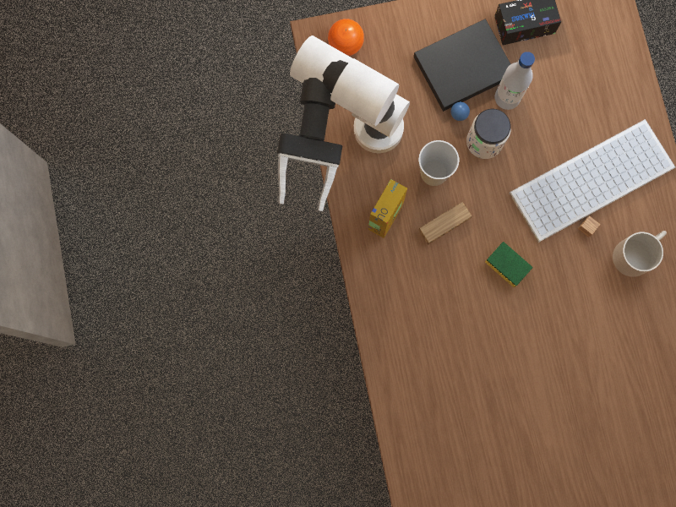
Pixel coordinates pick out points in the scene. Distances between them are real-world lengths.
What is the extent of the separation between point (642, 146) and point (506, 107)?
1.044 ft

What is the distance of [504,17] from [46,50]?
1.759 metres

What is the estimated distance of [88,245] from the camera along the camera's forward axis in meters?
2.994

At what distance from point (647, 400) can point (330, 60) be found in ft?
3.310

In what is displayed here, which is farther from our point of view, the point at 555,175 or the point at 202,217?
the point at 202,217

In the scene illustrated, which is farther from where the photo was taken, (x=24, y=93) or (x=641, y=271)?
(x=24, y=93)

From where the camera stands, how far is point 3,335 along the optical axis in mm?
2945

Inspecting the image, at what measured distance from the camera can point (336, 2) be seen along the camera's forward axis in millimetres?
3136

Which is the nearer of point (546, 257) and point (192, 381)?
point (546, 257)

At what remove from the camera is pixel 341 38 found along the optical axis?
203.1 cm

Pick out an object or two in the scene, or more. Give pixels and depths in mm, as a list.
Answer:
- bottle [515, 82]: 1926 mm
- box [526, 19]: 2044 mm

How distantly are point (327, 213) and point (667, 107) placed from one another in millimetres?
1212

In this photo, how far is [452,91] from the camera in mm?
2054

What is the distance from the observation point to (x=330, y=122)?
2.073m

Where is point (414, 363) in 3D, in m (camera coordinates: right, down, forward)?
(0.168, 0.242, 1.976)

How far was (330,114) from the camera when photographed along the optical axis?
2077 mm

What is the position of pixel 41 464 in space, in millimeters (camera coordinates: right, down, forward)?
(-945, 673, 2872)

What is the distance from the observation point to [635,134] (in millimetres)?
2044
